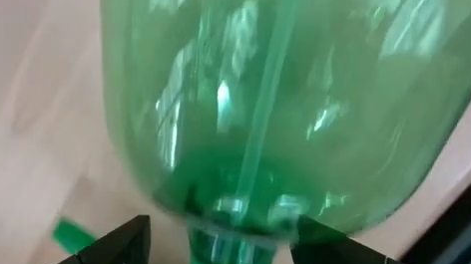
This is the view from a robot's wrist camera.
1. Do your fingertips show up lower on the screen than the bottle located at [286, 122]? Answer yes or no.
yes
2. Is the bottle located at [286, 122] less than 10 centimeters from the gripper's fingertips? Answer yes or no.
yes
